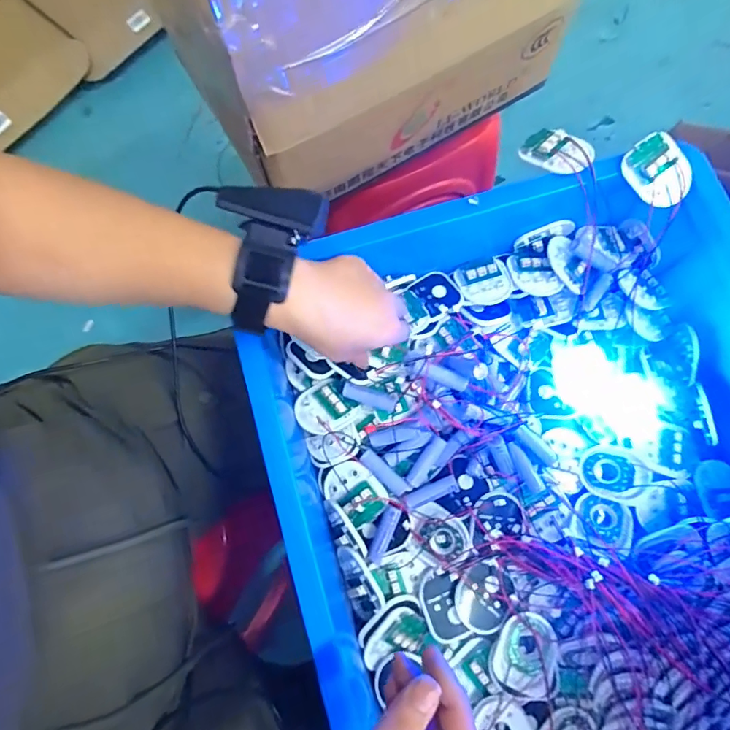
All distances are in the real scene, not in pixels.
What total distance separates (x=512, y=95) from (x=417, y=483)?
16.60 inches

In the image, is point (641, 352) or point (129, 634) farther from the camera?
point (641, 352)

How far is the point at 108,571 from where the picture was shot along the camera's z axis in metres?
0.30

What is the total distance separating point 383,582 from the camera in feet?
1.35

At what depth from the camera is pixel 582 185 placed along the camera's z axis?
39.0 centimetres

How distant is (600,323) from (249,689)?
1.490 ft

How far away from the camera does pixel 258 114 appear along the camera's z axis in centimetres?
34.7

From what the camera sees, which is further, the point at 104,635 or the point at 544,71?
the point at 544,71

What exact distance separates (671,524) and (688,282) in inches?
8.66

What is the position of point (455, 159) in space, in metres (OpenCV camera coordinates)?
(0.111, -0.252, 0.571)

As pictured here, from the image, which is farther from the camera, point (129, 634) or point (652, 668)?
point (652, 668)

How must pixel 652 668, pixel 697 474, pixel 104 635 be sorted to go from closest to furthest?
pixel 104 635 < pixel 652 668 < pixel 697 474

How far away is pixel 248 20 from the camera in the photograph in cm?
28.9

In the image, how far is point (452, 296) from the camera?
0.45 meters

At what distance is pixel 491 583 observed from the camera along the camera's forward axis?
1.328ft

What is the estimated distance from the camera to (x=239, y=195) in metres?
0.31

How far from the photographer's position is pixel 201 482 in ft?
1.43

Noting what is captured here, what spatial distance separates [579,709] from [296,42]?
0.56 m

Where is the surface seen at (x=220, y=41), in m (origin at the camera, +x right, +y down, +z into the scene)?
(-0.091, -0.203, 0.293)

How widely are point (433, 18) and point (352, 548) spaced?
42.4 cm

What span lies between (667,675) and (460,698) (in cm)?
24.0

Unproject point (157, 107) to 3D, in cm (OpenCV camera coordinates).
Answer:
(-54.6, -67.7, 122.4)

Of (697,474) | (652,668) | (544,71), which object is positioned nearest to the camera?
(652,668)
